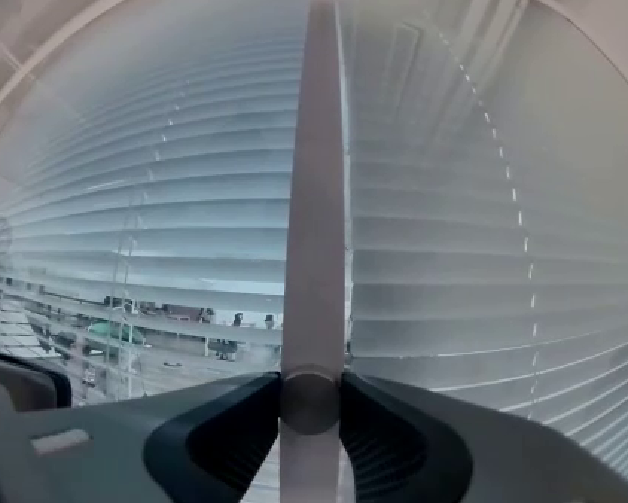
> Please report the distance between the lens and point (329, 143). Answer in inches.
The depth is 4.9 inches.
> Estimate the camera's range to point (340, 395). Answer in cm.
I'd say 9.3 centimeters.
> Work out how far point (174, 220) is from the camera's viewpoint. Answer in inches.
It's 7.5 inches away.
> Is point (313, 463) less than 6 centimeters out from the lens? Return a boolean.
false
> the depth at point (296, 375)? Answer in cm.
That's 9.6 centimeters.
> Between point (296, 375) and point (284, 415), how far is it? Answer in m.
That's roughly 0.022 meters.
